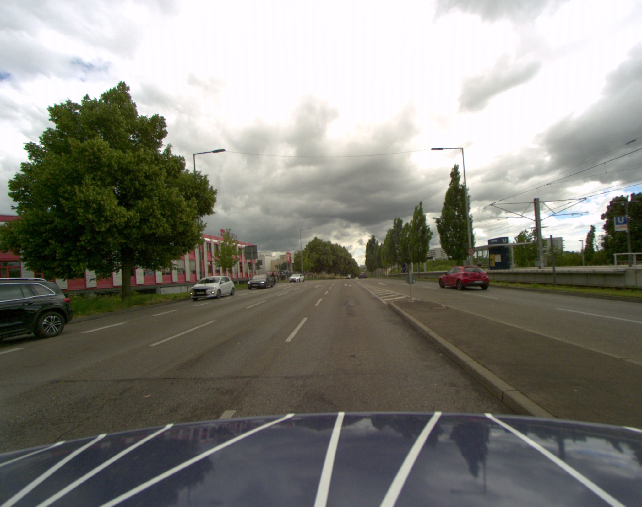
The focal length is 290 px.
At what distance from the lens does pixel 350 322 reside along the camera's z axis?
8.54 m

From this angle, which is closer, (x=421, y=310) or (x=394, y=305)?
(x=421, y=310)

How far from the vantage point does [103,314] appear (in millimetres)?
13133

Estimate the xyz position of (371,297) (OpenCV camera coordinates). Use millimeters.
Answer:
(2920, 2458, 15599)

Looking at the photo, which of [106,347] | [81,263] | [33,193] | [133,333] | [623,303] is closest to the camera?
[106,347]

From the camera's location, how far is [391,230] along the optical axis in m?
53.0

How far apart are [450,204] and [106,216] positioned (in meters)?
24.4

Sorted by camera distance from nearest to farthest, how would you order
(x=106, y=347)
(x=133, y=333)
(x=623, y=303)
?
(x=106, y=347), (x=133, y=333), (x=623, y=303)

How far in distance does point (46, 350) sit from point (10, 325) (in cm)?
120

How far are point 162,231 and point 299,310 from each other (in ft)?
28.4

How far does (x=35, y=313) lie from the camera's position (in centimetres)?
797

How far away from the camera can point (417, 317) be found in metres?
8.14

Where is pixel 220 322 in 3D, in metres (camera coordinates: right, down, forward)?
(-3.29, 2.34, 9.76)

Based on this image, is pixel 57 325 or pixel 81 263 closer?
pixel 57 325

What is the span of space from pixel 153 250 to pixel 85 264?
3250 mm

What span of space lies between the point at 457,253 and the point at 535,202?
8.50m

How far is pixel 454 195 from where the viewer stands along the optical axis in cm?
2517

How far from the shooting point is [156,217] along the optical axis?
15.0 meters

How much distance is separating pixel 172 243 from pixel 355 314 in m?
13.0

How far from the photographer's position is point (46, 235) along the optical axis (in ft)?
45.5

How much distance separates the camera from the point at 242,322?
949 centimetres

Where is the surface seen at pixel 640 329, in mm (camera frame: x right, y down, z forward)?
(7438, 1744, 5965)

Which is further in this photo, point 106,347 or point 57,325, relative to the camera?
point 57,325
